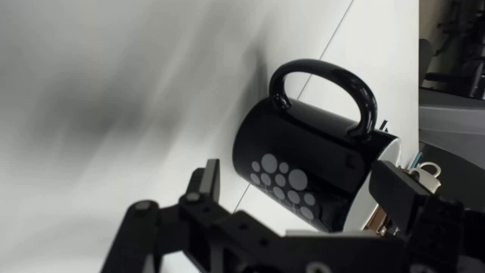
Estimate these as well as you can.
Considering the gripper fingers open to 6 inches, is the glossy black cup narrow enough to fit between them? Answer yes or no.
Yes
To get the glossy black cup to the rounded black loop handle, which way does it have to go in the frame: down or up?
Up
